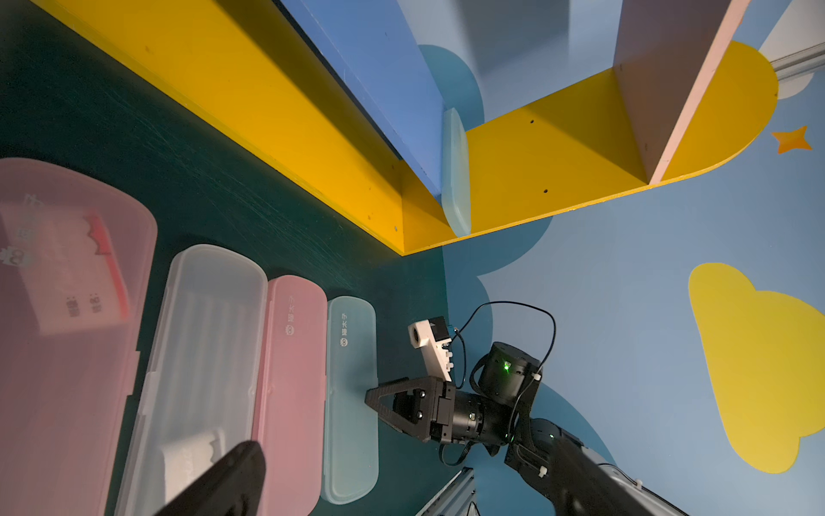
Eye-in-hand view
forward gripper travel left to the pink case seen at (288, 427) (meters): 0.123
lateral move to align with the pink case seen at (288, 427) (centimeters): left: 11.2
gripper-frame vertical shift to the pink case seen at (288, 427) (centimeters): down: 15.0
